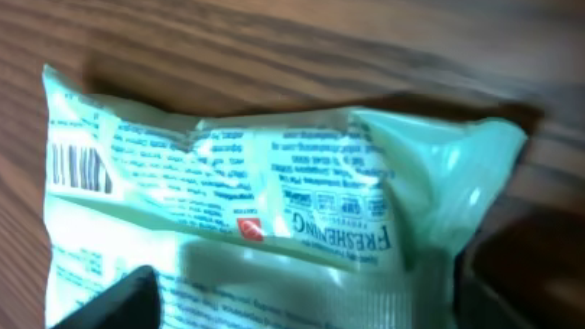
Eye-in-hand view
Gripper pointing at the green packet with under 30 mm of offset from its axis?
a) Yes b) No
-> a
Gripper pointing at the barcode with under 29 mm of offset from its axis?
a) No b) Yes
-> a
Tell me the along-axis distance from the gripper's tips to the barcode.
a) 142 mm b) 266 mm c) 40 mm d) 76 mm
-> c
